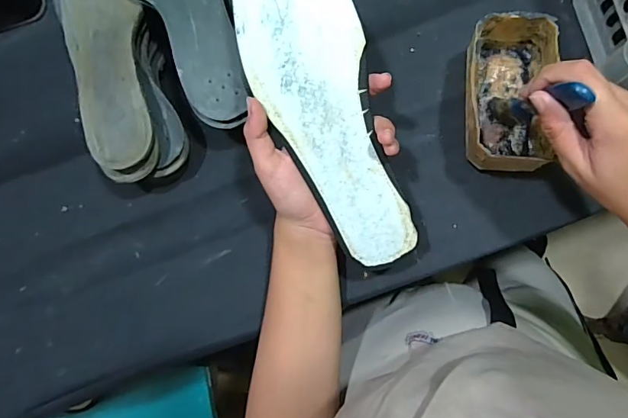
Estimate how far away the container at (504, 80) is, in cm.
38.5
